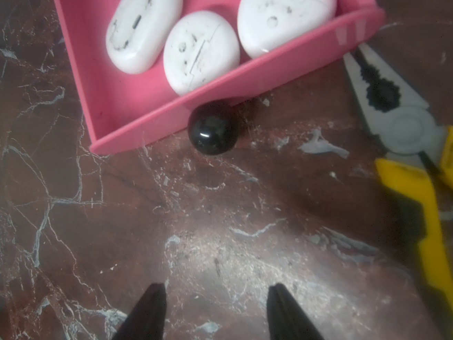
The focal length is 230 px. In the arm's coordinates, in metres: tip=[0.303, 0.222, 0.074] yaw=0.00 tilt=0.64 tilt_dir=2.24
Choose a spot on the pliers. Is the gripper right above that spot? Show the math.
Pliers: at (406, 130)
Going straight down, the gripper lands at: (256, 247)
Offset right in the picture ≈ 0.074 m
Offset up in the picture ≈ 0.065 m
Picture right, in the arm's axes = (cos(yaw), sin(yaw)) = (cos(0.00), sin(0.00)) = (1.000, 0.000)
Picture up, in the arm's axes = (-sin(yaw), cos(yaw)) = (0.000, 1.000)
Move = offset right × picture right + offset up × picture up = 0.074 × (1.000, 0.000) + 0.065 × (0.000, 1.000) = (0.074, 0.065) m
New position = tip + move = (0.303, 0.222) + (0.074, 0.065) = (0.377, 0.287) m
Distance to move = √(0.074² + 0.065²) = 0.098 m
Lined up (within 0.02 m)? 0.098 ≥ 0.02, so no
